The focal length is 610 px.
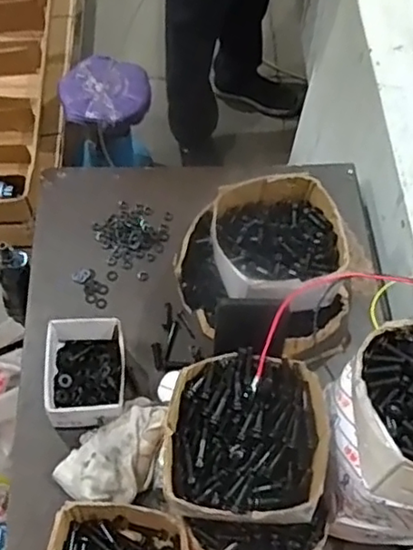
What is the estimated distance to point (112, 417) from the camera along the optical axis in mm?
686

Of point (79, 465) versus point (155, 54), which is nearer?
point (79, 465)

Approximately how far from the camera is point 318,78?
1.346 meters

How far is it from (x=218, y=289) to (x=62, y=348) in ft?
0.690

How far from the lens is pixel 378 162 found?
97.2cm

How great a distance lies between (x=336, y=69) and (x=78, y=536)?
96.4 cm

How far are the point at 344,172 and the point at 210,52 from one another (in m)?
0.792

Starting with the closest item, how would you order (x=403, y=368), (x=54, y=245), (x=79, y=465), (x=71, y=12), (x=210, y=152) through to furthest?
(x=403, y=368)
(x=79, y=465)
(x=54, y=245)
(x=210, y=152)
(x=71, y=12)

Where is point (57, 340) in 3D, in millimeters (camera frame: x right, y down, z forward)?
(-185, 82, 743)

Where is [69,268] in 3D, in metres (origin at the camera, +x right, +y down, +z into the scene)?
(-0.191, -0.009, 0.842)

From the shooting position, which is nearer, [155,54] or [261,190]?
[261,190]

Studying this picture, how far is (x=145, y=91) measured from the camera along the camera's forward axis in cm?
159.4

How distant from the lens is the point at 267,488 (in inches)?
22.15

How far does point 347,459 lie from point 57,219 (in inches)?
21.10

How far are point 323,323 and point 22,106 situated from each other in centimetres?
120.3

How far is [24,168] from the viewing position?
1.599 meters

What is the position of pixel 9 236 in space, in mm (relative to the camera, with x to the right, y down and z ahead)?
(-518, -101, 1590)

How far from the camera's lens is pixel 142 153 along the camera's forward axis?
1755 millimetres

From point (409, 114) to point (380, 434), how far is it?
0.616 metres

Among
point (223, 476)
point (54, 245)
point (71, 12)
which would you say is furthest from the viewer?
point (71, 12)

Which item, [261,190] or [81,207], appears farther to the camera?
[81,207]

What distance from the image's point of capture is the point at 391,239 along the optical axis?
89.9 centimetres

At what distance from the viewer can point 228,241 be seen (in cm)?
74.6
